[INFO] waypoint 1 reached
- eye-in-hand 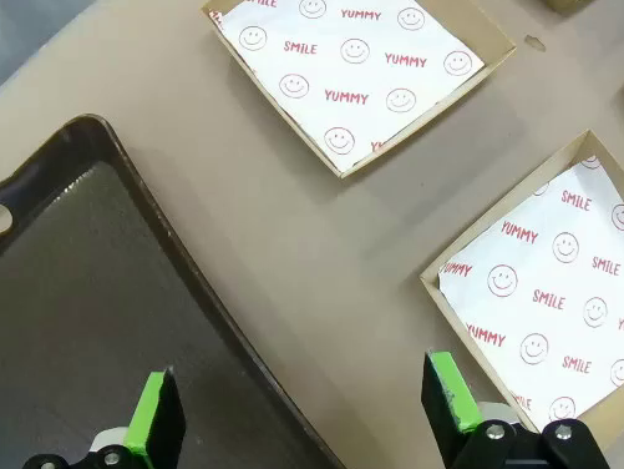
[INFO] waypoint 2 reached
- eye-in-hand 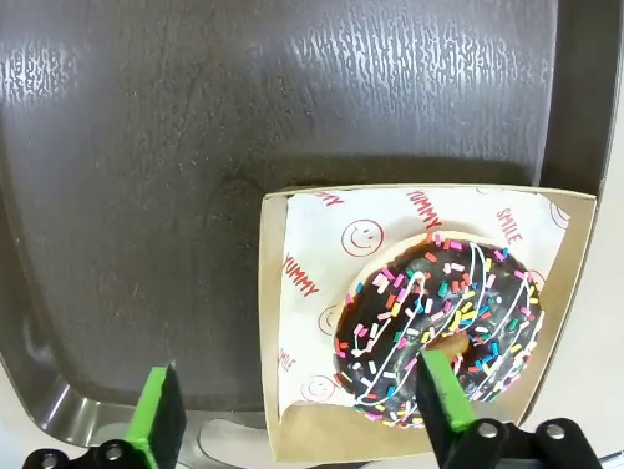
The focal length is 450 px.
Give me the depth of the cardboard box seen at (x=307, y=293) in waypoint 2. 176 millimeters.
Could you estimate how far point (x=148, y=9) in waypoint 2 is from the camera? 151 millimeters.
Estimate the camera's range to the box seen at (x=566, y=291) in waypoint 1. 237 millimeters.
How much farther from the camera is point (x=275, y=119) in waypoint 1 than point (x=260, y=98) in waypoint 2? 98 millimeters.
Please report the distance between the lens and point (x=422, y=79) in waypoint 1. 258 millimeters.
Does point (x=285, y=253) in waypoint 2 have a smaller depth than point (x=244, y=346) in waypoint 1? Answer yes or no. Yes.
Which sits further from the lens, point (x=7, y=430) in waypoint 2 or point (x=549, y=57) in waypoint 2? Point (x=7, y=430) in waypoint 2.
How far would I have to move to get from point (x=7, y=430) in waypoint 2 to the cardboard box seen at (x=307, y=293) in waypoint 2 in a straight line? 268 millimeters.
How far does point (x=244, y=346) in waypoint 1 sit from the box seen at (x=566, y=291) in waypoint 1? 186 millimeters.
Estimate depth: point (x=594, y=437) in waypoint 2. 295 millimeters.
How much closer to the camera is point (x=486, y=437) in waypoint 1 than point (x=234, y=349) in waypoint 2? 134 millimeters.
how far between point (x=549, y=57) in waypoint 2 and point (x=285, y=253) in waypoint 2 139 millimeters.
